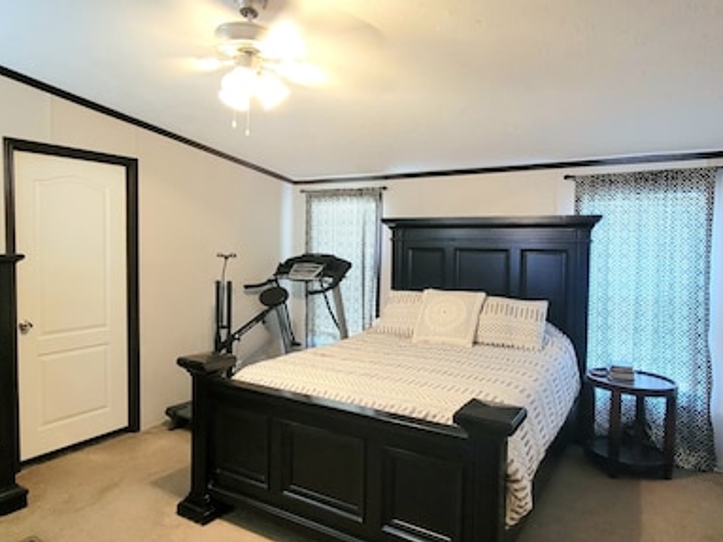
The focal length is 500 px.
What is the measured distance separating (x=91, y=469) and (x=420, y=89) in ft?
9.80

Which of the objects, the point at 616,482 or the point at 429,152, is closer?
the point at 616,482

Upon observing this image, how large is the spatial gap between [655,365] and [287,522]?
8.40 ft

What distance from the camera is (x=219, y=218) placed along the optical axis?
4.29 m

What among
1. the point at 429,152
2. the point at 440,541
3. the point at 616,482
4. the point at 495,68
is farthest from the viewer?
the point at 429,152

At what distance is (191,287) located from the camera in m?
4.10

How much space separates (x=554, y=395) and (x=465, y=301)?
1.01m

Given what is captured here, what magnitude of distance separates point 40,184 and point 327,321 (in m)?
2.55

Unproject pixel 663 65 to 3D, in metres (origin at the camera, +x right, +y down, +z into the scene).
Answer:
(1.28, -0.87, 2.08)

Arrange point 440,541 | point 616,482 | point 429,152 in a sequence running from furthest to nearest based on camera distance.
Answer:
point 429,152 → point 616,482 → point 440,541

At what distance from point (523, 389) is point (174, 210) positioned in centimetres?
291

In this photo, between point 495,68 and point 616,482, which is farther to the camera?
point 616,482

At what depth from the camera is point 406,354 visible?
300 cm

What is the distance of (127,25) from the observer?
2.28 metres

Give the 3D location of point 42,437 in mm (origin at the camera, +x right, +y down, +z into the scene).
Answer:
(-2028, 1057, 3207)

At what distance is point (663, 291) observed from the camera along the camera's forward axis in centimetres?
321

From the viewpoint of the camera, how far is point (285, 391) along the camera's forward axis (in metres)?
2.36

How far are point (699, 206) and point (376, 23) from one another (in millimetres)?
2396

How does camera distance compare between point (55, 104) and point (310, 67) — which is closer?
point (310, 67)

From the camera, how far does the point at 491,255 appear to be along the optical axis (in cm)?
374

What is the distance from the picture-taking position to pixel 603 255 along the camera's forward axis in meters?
3.43

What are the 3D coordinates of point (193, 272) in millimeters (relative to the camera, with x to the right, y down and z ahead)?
(-1373, 15, 4111)

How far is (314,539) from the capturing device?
235cm
